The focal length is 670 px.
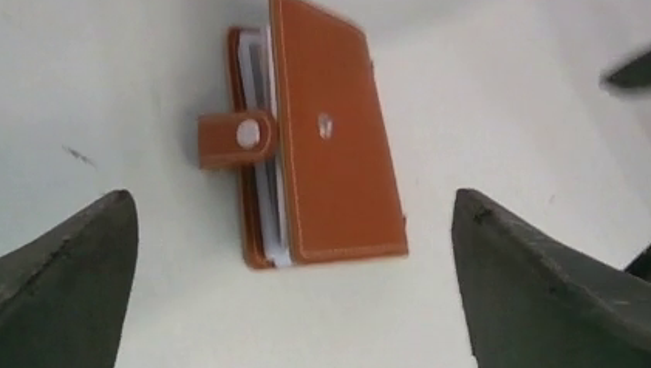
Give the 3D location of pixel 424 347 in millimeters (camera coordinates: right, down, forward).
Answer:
(43, 70, 299)

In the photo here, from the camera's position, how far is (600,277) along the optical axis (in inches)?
3.80

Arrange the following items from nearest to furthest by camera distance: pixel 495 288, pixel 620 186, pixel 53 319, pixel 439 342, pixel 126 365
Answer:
1. pixel 53 319
2. pixel 495 288
3. pixel 126 365
4. pixel 439 342
5. pixel 620 186

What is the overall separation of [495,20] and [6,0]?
0.260m

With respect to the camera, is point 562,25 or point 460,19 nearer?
point 460,19

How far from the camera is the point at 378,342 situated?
287 millimetres

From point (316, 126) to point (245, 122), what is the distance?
0.028 m

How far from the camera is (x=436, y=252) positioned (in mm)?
315

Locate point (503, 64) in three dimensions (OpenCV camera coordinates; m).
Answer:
(0.100, -0.068, 0.373)

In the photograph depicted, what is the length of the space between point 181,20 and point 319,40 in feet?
0.197

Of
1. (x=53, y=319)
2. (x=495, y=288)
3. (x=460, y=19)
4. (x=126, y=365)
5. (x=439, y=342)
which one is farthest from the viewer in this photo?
(x=460, y=19)

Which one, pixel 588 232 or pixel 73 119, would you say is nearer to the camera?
pixel 73 119

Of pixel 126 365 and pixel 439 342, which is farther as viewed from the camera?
pixel 439 342

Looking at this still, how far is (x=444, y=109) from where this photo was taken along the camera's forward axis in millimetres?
340

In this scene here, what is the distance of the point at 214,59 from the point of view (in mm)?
278

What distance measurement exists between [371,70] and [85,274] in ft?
0.680

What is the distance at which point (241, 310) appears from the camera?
0.259 metres

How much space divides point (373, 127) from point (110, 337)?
0.176 metres

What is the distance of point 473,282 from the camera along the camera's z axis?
133mm

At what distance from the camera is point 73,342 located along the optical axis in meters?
0.108

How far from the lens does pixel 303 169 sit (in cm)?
24.1

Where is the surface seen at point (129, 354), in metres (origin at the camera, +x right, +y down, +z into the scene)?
(-0.068, 0.059, 0.233)
